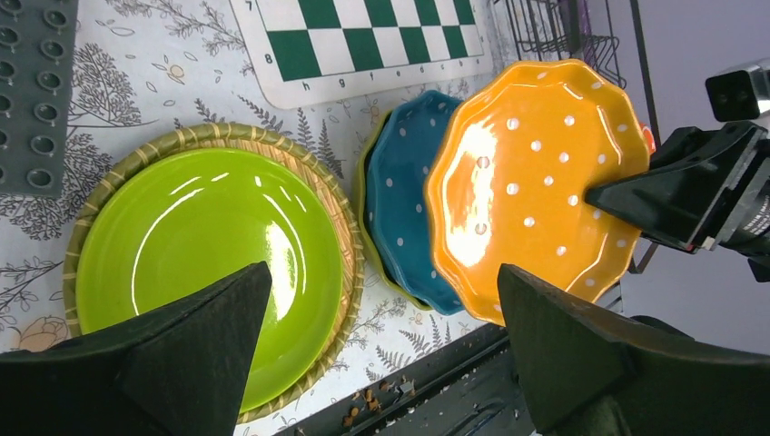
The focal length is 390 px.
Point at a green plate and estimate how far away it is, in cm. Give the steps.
Position in the image: (215, 213)
Edge pixels: (103, 209), (332, 323)
Apparent size = sqrt((332 - 103)**2 + (323 - 209)**2) = 256 px
Physical size ~ 15.0 cm
Distance from the camera = focal length * physical size / apparent size = 390 * 15.0 / 256 = 22.9 cm
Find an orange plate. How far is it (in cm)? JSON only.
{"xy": [544, 140], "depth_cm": 28.3}
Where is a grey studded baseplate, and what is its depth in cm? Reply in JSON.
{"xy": [38, 22], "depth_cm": 18.7}
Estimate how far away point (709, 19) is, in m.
0.630
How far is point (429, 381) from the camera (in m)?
0.377
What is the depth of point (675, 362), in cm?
5.7
